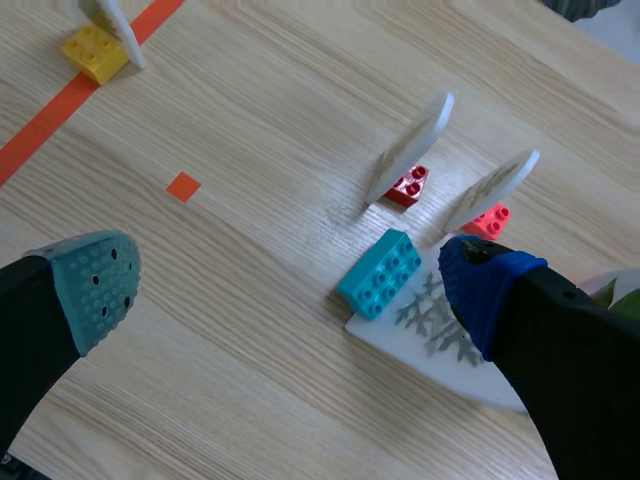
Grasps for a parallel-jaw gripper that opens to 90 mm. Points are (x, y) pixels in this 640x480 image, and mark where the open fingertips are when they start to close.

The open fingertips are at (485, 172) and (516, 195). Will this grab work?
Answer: Yes

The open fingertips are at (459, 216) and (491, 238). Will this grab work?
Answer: No

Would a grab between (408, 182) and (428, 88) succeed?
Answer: Yes

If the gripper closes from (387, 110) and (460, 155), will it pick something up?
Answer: Yes

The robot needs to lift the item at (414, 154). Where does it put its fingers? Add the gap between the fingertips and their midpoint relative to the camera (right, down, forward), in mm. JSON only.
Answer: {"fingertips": [[400, 128], [442, 149]], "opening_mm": 32, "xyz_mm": [64, -67, 264]}

